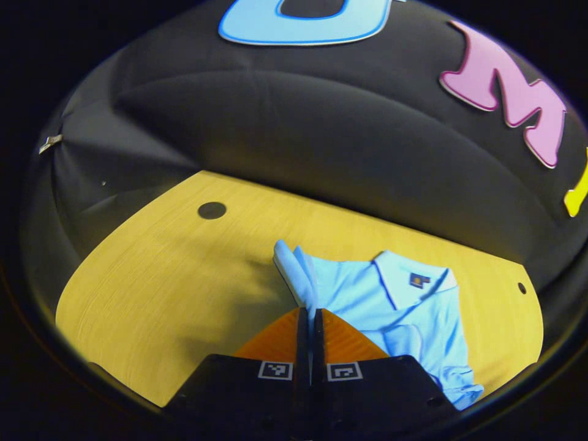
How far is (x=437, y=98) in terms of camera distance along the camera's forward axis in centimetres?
15.5

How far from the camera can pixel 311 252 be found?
0.29 m

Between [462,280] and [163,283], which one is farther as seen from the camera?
[462,280]

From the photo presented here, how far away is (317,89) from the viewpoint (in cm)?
20.9

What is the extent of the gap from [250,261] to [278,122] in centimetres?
23.8

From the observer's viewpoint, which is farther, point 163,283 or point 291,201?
point 291,201

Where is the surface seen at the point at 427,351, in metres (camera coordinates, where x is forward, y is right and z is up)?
(0.148, 0.162, -0.188)

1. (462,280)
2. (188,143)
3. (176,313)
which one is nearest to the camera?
(176,313)

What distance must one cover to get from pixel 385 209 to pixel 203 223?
0.33m

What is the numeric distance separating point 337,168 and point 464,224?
296 mm

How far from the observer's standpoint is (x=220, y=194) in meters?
0.38

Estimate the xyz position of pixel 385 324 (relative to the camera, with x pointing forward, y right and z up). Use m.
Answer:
(0.195, 0.112, -0.151)

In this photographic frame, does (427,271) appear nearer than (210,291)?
No

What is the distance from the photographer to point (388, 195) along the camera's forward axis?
31.7 cm

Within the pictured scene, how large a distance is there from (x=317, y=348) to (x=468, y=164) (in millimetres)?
338

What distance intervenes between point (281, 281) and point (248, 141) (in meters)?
0.26

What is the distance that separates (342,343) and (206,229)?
0.28 meters

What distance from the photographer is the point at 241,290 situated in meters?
0.23

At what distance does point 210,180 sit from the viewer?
419 mm

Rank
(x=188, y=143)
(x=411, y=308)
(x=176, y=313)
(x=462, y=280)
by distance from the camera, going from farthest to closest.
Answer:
(x=188, y=143) → (x=462, y=280) → (x=411, y=308) → (x=176, y=313)

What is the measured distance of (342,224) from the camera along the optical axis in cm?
35.2

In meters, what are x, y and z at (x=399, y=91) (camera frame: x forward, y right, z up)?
(0.171, 0.129, 0.191)

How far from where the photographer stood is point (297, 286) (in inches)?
6.12
